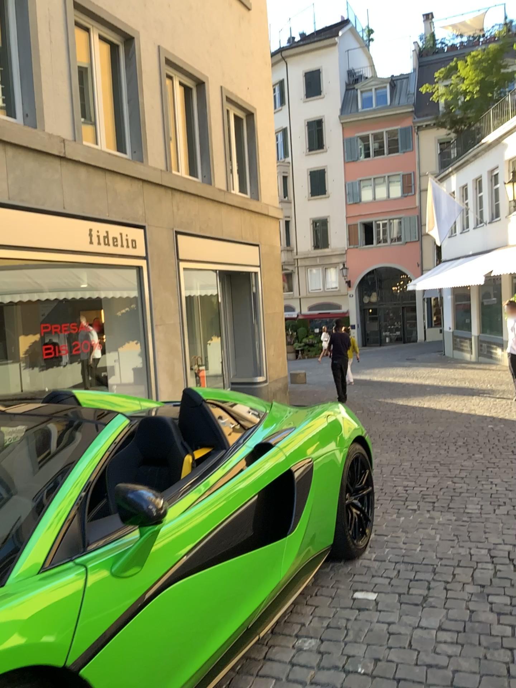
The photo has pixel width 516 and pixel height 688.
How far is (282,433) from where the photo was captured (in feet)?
9.61

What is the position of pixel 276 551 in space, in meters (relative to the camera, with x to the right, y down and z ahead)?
(0.09, 0.94, 2.51)

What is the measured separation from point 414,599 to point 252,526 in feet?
3.49

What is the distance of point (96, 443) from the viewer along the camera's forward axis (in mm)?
1976

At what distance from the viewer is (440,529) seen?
12.5 feet

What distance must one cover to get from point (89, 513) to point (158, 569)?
29cm

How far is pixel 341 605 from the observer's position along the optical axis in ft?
9.27

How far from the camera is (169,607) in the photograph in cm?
181

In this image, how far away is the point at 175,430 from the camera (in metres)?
2.82

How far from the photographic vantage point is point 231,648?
7.32 feet

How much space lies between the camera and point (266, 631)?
259 cm

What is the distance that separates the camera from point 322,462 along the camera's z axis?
2.96 m

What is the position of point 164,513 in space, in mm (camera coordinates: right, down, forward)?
(-320, 609, 1972)

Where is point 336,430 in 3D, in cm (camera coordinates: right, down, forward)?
(45, 53, 325)

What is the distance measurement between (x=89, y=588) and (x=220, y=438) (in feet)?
3.97

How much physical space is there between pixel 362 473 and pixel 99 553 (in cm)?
245
